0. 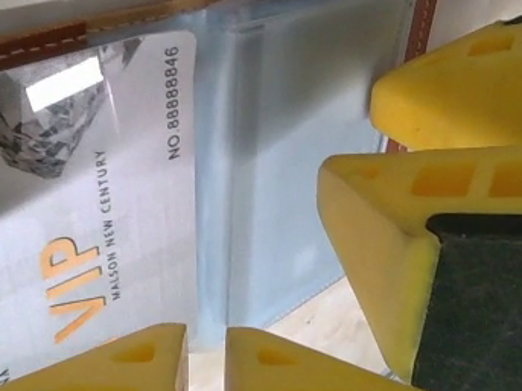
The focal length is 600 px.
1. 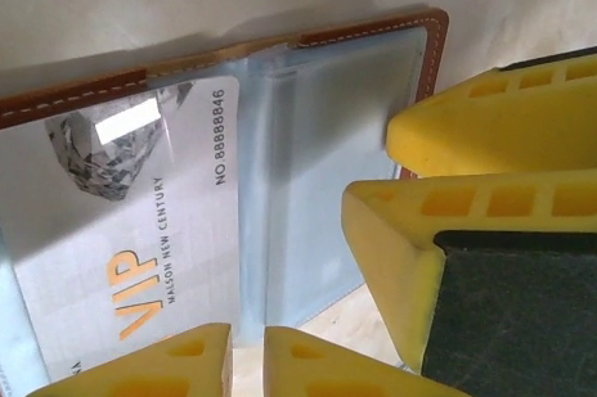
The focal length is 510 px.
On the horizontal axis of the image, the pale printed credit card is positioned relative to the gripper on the left.
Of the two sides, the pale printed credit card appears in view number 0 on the left.
